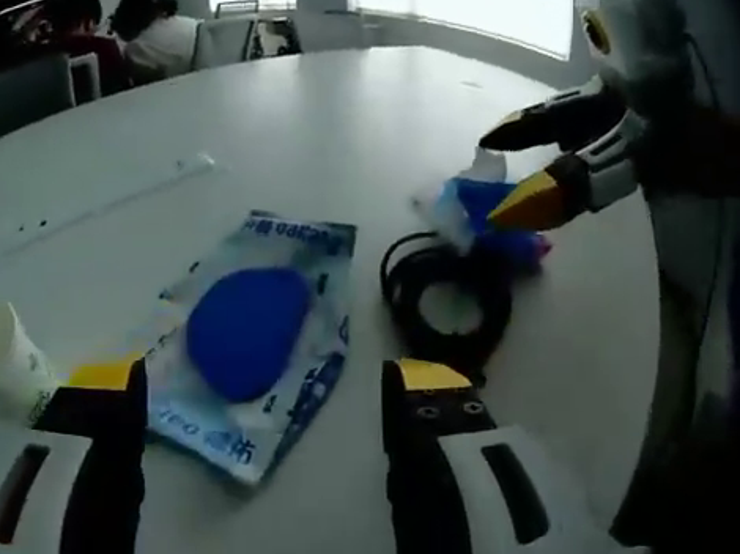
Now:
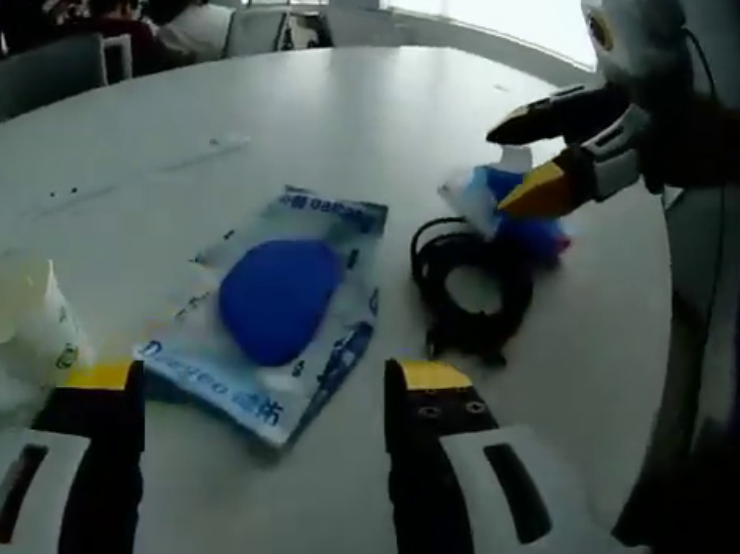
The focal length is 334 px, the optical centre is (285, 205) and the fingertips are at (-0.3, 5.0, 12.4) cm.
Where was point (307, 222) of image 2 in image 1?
[273, 248]
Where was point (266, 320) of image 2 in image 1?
[236, 354]
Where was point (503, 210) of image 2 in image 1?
[488, 222]
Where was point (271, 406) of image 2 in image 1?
[243, 444]
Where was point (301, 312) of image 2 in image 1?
[270, 344]
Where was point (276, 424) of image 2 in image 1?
[249, 462]
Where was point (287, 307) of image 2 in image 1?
[256, 340]
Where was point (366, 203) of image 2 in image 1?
[331, 224]
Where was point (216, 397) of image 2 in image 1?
[187, 438]
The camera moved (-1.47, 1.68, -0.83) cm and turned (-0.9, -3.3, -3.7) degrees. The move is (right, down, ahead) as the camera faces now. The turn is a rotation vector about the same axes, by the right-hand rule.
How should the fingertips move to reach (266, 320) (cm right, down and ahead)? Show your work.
Match in image 1: (236, 354)
Lens distortion: too large to triangulate
Depth ≈ 20.9 cm
Right of the camera ≈ -1.2 cm
Down from the camera ≈ 7.5 cm
Offset = (right, down, depth) − fingertips = (-1.2, 7.5, 20.9) − (-0.3, 5.0, 12.4) = (-0.9, 2.5, 8.5) cm
Would closing now pinch that exact spot? no
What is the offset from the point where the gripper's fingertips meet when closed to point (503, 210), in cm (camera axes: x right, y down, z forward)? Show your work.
Match in image 1: (488, 222)
Lens distortion: too large to triangulate
Depth ≈ 17.2 cm
Right of the camera ≈ 13.3 cm
Down from the camera ≈ 0.3 cm
Offset = (right, down, depth) − fingertips = (13.3, 0.3, 17.2) − (-0.3, 5.0, 12.4) = (13.6, -4.7, 4.8) cm
Would closing now pinch that exact spot? no
